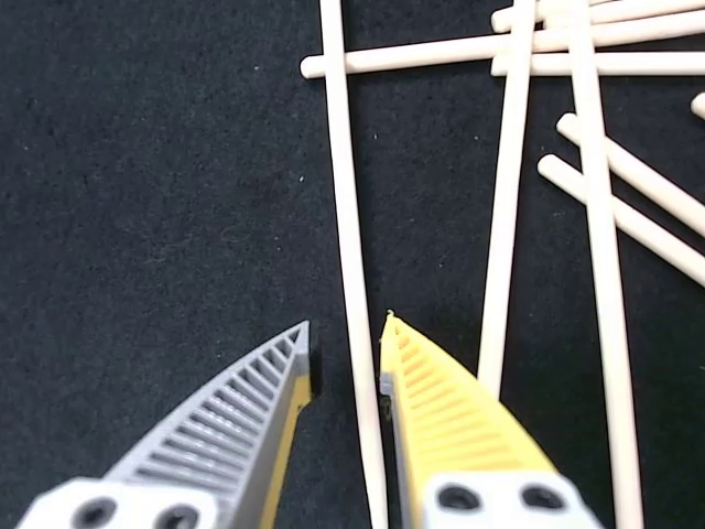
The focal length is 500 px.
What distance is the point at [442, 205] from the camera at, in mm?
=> ~139 mm
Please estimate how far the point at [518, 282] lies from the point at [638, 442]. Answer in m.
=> ~0.049 m
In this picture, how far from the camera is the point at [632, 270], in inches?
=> ~5.1 in
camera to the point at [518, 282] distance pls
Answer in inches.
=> ~5.3 in
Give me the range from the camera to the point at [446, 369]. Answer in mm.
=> ~108 mm
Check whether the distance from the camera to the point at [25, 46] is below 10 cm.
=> no
